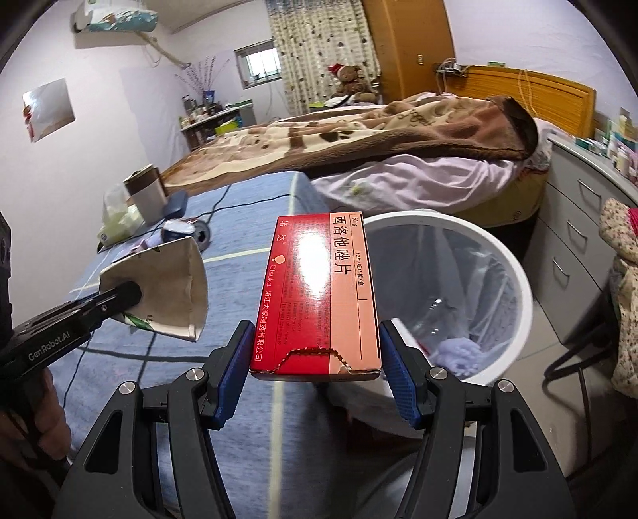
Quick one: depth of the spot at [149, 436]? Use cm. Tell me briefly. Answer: From the lens, the spot at [149, 436] is about 5.3 cm away.
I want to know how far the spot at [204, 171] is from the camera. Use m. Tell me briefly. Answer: The spot at [204, 171] appears at a camera distance of 0.912 m.
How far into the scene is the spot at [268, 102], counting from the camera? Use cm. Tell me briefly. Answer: From where the picture was taken, the spot at [268, 102] is about 229.0 cm away.
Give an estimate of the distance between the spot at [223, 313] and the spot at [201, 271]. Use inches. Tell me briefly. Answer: The estimated distance from the spot at [201, 271] to the spot at [223, 313] is 3.3 in.
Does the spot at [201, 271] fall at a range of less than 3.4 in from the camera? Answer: No.
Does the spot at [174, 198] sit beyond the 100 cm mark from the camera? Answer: No.
